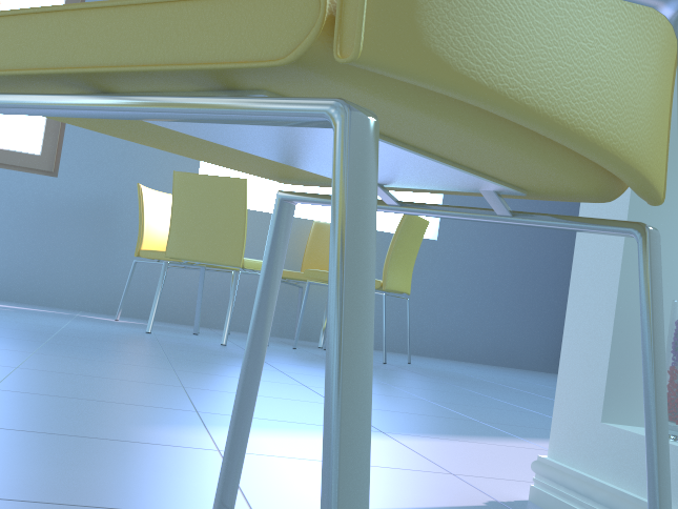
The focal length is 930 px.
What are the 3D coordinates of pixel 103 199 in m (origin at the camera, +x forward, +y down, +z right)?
(5.24, -0.31, -1.31)

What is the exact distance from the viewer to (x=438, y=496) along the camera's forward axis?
3.92 ft

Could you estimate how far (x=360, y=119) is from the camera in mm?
409

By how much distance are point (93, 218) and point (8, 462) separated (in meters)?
4.32

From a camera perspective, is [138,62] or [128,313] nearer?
[138,62]

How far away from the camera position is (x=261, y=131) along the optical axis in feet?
2.01

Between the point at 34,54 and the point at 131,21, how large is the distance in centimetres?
9

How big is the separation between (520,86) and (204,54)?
0.16m

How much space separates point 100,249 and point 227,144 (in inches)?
185

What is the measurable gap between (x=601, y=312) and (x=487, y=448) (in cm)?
64

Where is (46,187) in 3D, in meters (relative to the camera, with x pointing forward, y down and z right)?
(5.17, -0.37, -1.61)

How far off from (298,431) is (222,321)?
12.5 ft

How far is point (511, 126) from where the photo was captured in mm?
533

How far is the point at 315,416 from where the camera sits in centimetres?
186

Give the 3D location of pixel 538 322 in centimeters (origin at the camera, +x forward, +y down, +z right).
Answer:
(582, 43, 125)

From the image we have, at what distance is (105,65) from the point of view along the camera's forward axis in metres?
0.52

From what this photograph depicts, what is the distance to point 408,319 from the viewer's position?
452 centimetres

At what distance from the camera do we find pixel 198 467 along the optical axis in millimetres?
1169

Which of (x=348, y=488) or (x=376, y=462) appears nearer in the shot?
(x=348, y=488)

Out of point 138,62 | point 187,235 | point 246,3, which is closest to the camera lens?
point 246,3

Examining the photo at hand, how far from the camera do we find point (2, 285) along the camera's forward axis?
5.11 m

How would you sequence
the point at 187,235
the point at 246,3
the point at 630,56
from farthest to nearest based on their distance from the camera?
1. the point at 187,235
2. the point at 630,56
3. the point at 246,3

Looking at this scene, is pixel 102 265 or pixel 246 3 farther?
pixel 102 265
